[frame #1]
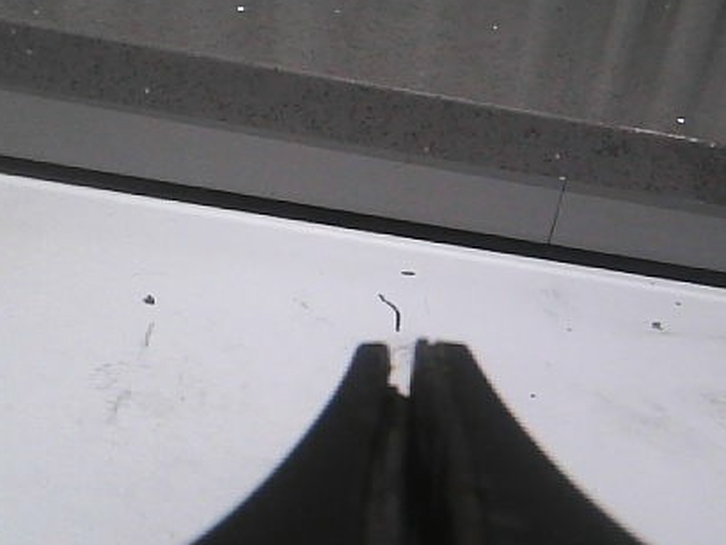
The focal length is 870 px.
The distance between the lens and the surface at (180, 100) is 20.5 inches.
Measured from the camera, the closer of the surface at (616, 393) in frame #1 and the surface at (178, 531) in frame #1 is the surface at (178, 531) in frame #1.
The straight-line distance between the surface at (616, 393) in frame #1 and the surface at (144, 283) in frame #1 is 9.8 inches.
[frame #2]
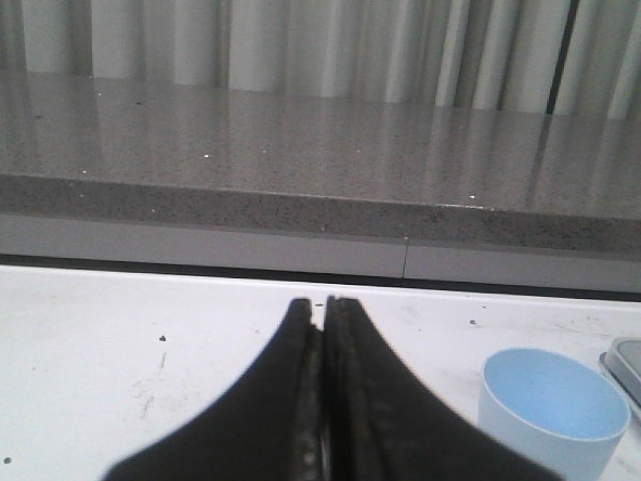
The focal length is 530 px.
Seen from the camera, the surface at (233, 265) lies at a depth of 22.2 inches.
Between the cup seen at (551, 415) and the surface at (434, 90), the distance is 35.9 inches.
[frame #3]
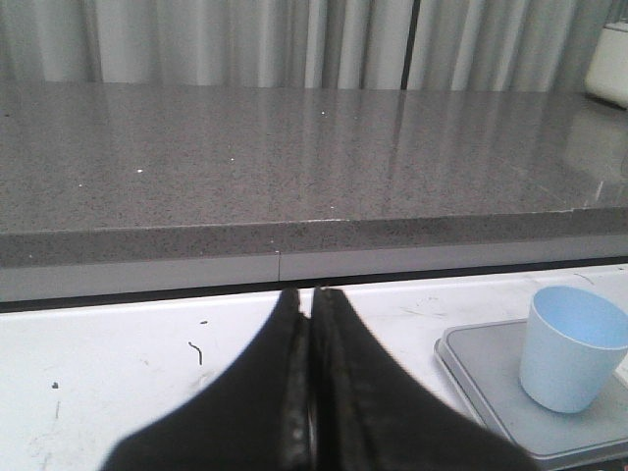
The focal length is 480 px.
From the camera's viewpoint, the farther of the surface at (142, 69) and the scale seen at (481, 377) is the surface at (142, 69).
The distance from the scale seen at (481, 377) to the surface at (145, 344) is 12.8 inches.
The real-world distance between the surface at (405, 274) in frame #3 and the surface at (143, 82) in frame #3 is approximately 30.5 inches.
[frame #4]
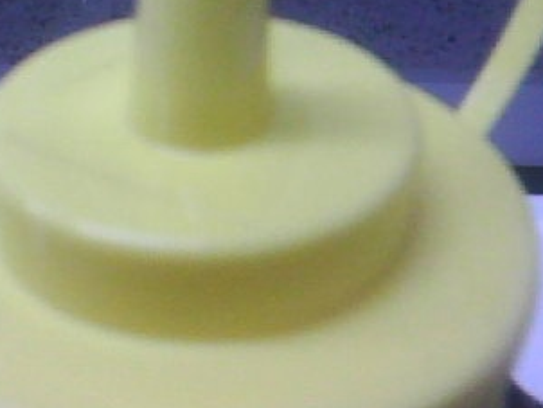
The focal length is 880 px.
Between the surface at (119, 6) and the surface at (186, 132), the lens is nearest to the surface at (186, 132).
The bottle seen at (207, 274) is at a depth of 2.4 inches.
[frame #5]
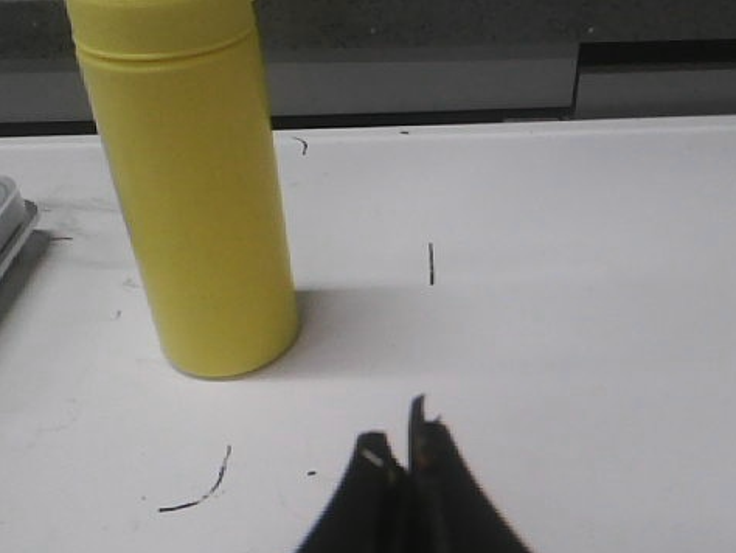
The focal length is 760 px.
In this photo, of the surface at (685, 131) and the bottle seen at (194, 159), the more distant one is the surface at (685, 131).
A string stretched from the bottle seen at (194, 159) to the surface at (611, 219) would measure 9.9 inches.
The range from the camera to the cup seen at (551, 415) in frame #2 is 13.0 inches.
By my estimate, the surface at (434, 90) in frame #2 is 44.4 inches from the camera.
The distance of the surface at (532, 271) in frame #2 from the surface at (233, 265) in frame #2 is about 12.5 inches.
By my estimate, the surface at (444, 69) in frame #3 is 47.3 inches from the camera.
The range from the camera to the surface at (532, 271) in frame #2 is 22.2 inches.
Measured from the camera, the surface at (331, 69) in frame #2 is 43.1 inches away.
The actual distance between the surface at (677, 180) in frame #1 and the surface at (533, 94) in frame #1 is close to 4.0 inches.
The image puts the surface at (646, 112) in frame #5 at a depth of 21.0 inches.
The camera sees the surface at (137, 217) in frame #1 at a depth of 20.7 inches.
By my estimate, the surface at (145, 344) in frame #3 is 19.3 inches from the camera.
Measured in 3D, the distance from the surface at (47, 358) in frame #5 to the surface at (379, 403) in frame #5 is 6.1 inches.
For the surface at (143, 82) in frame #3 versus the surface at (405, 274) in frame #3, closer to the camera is the surface at (405, 274) in frame #3.
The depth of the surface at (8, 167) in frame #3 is 24.7 inches.
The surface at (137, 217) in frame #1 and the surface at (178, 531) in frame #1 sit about 9.5 inches from each other.
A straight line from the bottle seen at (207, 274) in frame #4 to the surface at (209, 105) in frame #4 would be 0.6 inches long.
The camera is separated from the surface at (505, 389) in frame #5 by 12.8 inches.
